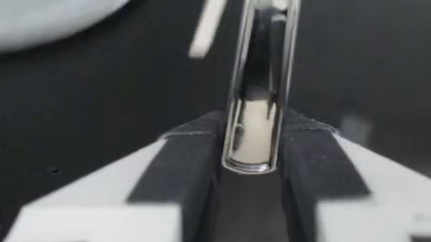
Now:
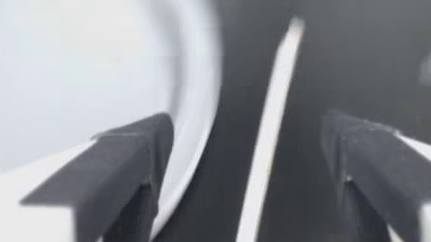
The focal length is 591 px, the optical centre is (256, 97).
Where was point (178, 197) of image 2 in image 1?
out of view
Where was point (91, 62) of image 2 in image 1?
out of view
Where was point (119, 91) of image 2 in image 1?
out of view
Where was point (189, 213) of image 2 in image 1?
[155, 0]
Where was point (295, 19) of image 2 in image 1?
out of view
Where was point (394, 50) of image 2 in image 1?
out of view
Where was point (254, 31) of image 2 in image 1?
out of view
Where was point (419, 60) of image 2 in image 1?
out of view
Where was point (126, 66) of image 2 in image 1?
out of view
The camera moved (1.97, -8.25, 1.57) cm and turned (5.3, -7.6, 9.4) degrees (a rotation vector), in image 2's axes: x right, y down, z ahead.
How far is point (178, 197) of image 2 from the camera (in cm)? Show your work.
In image 1: out of view, so can't triangulate
Depth ~ 31.8 cm
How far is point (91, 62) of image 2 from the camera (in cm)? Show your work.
In image 1: out of view, so can't triangulate
Depth ~ 35.1 cm
